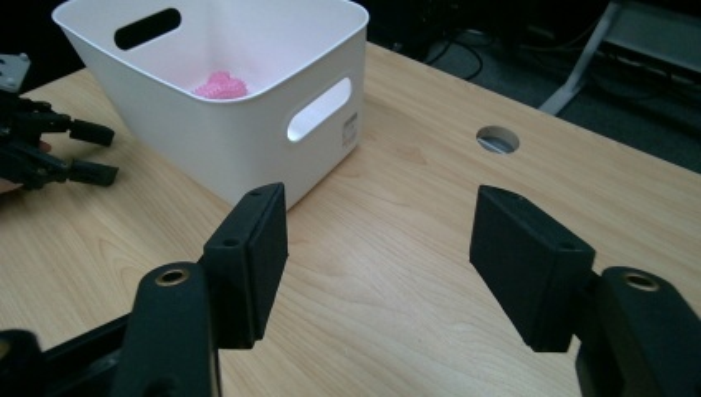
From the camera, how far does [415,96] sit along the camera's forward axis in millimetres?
483

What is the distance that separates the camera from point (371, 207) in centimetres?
36.4

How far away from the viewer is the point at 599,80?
5.321 ft

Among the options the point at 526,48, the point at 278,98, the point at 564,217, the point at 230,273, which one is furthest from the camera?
the point at 526,48

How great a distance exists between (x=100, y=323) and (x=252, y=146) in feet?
0.639

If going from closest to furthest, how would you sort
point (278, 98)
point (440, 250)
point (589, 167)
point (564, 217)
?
point (278, 98) < point (440, 250) < point (564, 217) < point (589, 167)

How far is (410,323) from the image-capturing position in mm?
288

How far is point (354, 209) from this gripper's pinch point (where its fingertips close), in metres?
0.251

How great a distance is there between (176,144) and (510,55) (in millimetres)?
1837

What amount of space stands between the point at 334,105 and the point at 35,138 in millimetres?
320

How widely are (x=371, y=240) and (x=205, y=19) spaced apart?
0.347 m

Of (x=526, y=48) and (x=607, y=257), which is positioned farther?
(x=526, y=48)

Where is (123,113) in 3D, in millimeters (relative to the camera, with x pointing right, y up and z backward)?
(-238, 89, -374)

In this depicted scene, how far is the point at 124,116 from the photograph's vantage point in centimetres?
37.8

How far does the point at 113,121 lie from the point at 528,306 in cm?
53.0

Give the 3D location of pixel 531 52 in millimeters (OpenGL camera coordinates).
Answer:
(900, 724, -1770)

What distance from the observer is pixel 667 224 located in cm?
34.7

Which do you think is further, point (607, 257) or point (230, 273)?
point (607, 257)

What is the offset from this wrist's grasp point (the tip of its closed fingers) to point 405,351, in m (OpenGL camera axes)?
(0.034, -0.111, -0.162)

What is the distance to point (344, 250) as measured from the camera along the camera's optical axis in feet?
1.091

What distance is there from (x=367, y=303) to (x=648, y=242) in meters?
0.271

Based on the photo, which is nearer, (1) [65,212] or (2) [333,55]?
(2) [333,55]

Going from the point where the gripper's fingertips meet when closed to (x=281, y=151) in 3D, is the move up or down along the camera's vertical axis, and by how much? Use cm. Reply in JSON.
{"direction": "up", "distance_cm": 4.4}

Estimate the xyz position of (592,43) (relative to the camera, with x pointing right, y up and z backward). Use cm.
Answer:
(92.1, 58.6, -135.3)

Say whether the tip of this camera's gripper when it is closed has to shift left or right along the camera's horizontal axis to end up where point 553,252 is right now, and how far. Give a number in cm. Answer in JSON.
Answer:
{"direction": "right", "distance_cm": 3.0}

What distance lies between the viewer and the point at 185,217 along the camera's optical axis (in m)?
0.360

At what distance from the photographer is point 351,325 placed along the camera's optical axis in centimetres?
28.8
